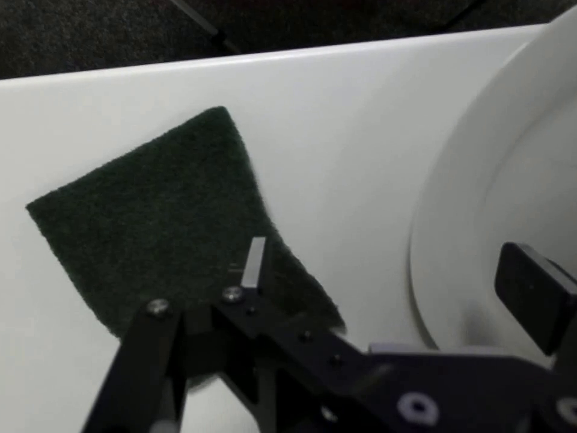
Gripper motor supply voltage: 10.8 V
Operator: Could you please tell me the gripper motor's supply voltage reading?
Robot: The gripper motor's supply voltage reads 10.8 V.
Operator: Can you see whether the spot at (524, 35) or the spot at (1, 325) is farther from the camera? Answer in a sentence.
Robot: Depth comparison of the spot at (524, 35) and the spot at (1, 325): the farther is the spot at (1, 325).
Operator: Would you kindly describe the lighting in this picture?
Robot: The lighting is somewhat dim and uneven, with soft shadows on the white surface.
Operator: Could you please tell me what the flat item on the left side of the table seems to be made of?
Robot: Fibrous, fabric-like scouring material
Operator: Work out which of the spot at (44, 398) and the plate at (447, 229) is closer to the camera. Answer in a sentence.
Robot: Between the spot at (44, 398) and the plate at (447, 229), the one closer to the camera is the plate at (447, 229).
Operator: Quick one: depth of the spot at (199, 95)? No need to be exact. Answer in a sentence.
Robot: Relative to the camera, the spot at (199, 95) sits at a depth of 8 inches.
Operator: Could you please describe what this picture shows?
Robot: A dark green square pad lies on a white tabletop beside a round white dish, with black gripper parts in the foreground and a dark floor behind.
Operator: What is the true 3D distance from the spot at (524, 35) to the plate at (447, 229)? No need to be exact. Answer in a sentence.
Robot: The plate at (447, 229) lies at a distance from the spot at (524, 35) of about 4 inches.
